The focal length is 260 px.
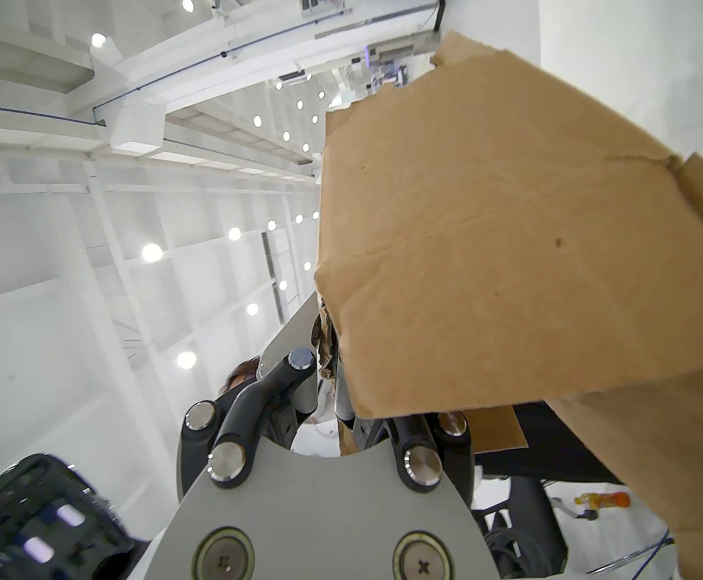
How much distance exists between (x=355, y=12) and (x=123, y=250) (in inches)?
147.17

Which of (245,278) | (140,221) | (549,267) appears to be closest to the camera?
(549,267)

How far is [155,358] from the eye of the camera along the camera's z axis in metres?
3.104

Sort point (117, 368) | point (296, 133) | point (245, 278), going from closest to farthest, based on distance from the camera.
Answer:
point (117, 368) < point (245, 278) < point (296, 133)

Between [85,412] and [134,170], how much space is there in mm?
2678

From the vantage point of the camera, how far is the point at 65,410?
2355mm

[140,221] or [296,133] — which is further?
[296,133]

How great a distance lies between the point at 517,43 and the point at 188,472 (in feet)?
8.397

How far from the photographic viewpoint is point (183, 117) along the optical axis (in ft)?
10.993

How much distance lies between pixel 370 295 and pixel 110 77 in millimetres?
3809

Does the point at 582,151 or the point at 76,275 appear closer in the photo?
the point at 582,151

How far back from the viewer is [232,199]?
14.138 feet

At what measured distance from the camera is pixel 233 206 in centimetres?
432.6

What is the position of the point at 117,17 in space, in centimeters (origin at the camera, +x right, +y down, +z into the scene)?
(-225.8, -279.5, 244.2)

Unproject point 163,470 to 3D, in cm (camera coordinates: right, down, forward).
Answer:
(-214.5, 237.3, 322.4)

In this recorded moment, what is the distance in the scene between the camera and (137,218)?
3033 mm

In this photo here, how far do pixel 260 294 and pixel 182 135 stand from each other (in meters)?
2.681

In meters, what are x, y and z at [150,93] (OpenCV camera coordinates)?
(-1.825, -1.897, 2.497)

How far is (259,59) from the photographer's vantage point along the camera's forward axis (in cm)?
251.9

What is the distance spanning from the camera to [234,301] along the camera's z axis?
4317 millimetres

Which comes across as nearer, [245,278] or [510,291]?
[510,291]

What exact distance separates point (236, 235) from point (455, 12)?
4126mm

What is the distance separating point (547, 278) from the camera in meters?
0.057
